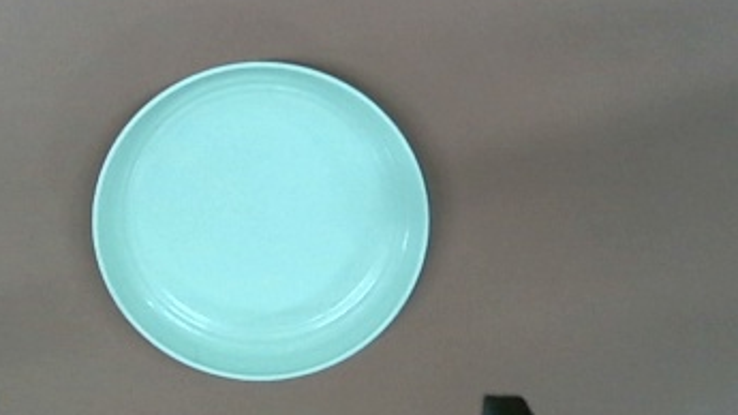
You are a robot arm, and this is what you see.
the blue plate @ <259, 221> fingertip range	34.6cm
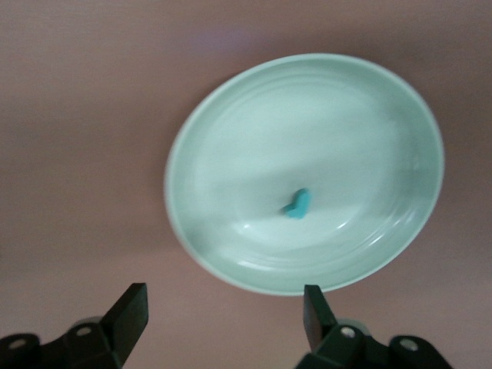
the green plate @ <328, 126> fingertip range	13.3cm
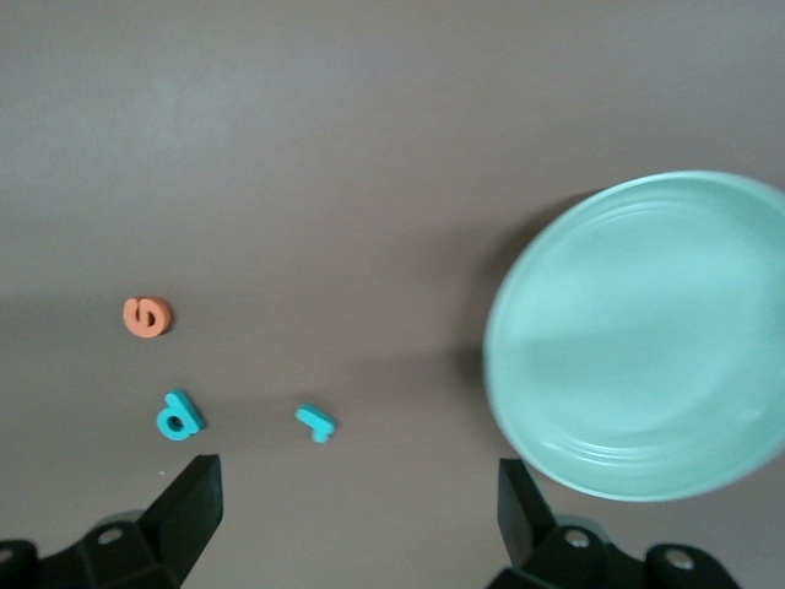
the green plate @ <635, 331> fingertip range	20.3cm
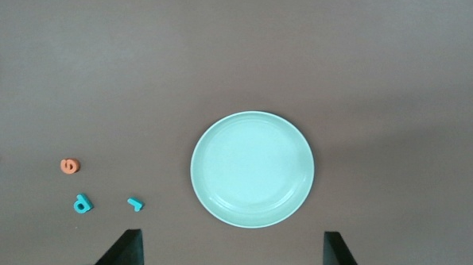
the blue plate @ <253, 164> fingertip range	35.1cm
